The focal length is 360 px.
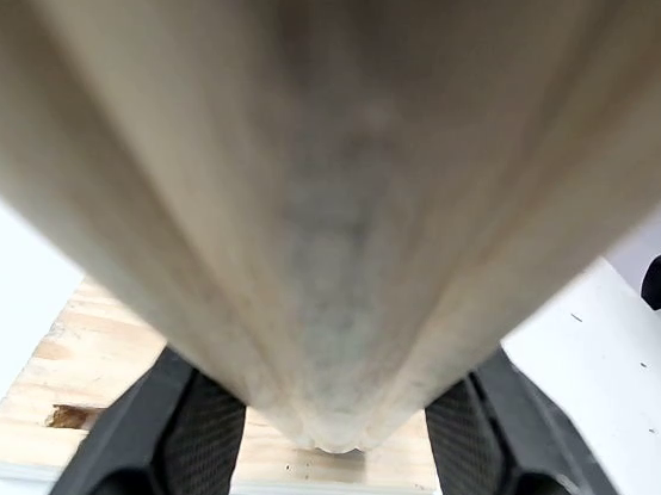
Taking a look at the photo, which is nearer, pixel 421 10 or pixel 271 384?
pixel 421 10

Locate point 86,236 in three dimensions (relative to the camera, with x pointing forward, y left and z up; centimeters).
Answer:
(4.3, 2.9, 0.1)

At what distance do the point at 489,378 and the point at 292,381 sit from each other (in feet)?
0.12

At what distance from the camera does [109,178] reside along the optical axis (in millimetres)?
40

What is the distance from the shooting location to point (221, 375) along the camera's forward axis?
0.07 metres

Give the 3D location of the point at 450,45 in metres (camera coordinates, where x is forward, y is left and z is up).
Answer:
(0.034, -0.011, 0.018)

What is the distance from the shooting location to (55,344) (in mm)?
188

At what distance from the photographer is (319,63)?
3.4 cm

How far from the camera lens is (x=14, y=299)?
0.26 meters

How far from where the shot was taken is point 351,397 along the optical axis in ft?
0.22

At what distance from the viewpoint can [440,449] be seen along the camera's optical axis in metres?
0.07

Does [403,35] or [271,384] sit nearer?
[403,35]

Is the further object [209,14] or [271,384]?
[271,384]

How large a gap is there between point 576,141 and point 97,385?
21.2 cm

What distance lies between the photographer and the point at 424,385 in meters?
0.07

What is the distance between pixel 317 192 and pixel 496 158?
19 mm

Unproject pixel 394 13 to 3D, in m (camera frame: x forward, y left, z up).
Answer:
(0.033, -0.005, 0.020)

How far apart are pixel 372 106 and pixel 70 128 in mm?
30

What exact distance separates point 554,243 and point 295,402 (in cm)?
5.5

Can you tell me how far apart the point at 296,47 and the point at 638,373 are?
31.7cm

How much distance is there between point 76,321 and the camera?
0.20 metres
